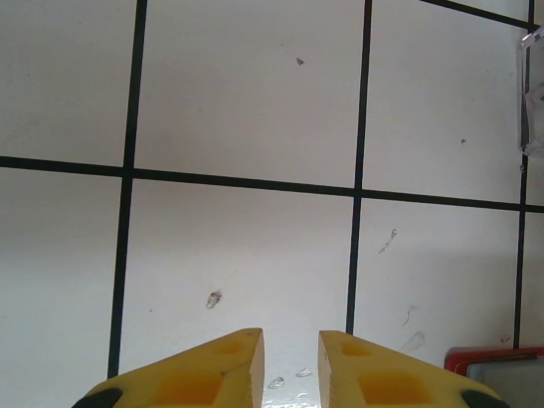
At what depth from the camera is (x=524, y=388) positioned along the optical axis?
197 millimetres

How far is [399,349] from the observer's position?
186 millimetres

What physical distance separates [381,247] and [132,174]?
0.11 meters

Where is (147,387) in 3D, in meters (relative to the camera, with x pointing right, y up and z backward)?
(-0.020, -0.030, -0.065)

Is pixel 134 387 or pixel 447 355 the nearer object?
pixel 134 387

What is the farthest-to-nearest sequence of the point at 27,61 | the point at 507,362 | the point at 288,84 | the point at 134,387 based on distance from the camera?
1. the point at 507,362
2. the point at 288,84
3. the point at 27,61
4. the point at 134,387

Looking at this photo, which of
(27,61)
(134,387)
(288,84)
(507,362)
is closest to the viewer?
(134,387)

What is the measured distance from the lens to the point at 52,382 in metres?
0.15

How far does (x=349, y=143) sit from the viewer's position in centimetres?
18.0

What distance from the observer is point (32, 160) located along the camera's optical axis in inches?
5.77

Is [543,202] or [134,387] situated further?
[543,202]

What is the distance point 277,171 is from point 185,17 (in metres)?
0.07

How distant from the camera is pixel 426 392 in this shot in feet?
0.21

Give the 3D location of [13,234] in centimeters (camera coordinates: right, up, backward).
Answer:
(-9.4, -1.1, -14.4)

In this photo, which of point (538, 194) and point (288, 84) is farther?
point (538, 194)

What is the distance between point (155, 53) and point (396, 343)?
0.17 m

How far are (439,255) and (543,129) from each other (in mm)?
88

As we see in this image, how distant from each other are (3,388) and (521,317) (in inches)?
9.43

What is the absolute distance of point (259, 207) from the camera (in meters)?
0.17

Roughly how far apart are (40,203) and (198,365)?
10.8cm

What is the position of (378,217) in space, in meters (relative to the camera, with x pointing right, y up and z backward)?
(0.050, -0.006, -0.184)

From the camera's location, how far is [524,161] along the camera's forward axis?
8.18 inches

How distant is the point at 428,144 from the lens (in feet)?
0.63
